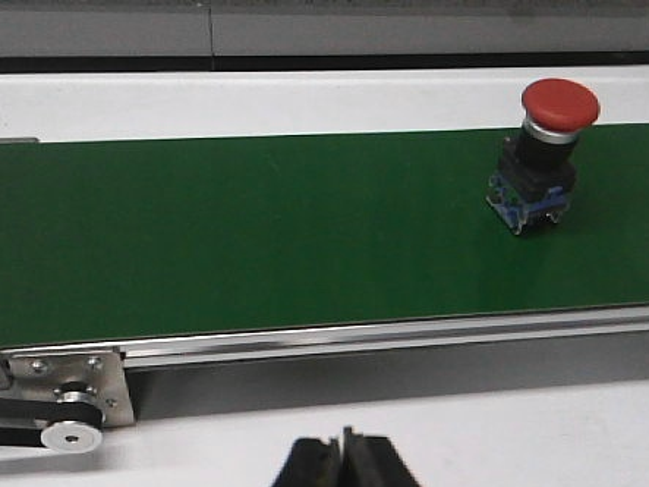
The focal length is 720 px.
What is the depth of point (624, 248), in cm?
39.4
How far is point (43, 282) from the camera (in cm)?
35.7
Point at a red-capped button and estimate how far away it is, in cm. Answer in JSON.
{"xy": [560, 106], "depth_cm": 33.3}
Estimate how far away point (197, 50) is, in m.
0.593
